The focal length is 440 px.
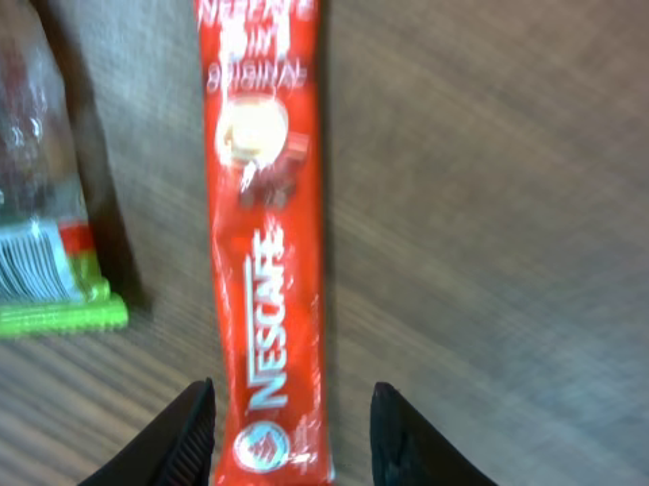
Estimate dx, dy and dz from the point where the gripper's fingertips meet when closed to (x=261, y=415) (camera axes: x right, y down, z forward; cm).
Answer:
(-0.9, 1.1, 2.0)

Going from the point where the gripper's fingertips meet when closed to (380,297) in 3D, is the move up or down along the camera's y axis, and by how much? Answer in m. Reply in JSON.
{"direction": "up", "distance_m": 0.019}

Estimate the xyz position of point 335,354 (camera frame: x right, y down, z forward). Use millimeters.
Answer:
(3, 32, 127)

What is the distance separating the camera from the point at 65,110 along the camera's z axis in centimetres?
10.9

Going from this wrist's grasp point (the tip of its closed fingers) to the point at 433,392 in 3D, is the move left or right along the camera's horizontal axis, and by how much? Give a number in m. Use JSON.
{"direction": "right", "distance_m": 0.039}

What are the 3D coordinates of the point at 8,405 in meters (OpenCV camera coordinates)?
(-0.097, 0.050, 0.127)

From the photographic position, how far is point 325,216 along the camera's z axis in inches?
4.84

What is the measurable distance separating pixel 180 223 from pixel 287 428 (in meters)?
0.063

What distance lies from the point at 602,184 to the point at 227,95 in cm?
10.3

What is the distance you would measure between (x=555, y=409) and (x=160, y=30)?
0.154m

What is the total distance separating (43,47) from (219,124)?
1.95 inches

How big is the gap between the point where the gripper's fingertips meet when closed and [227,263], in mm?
38

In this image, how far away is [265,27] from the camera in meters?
0.108

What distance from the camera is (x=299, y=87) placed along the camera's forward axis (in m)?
0.110

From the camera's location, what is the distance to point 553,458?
0.132 m

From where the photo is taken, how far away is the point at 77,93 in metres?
0.117

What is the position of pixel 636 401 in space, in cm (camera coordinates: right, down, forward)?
(8.8, 4.5, 13.1)

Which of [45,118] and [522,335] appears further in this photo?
[522,335]

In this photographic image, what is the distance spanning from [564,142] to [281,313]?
3.49 inches

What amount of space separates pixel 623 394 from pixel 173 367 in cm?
13.0

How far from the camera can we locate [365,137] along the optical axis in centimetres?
12.1

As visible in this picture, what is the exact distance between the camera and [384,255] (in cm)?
12.5

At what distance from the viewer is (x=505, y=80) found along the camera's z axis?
0.120 meters
